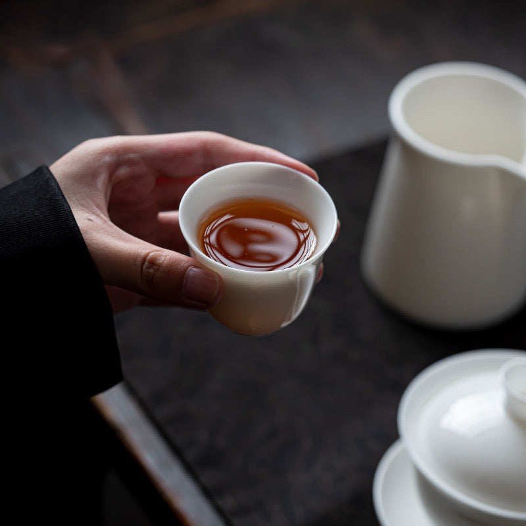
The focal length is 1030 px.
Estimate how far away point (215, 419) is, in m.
0.54
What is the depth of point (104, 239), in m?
0.45
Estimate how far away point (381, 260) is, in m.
0.58
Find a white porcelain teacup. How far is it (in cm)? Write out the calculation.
Position in the image: (256, 286)
Edges: (254, 162), (268, 333)
Size in pixels = √((268 - 254)² + (333 - 162)²) = 172 px
Physical size ≈ 7.2 cm
Distance from the camera = focal length · physical size / size in pixels = 1030 · 7.2 / 172 = 43.1 cm
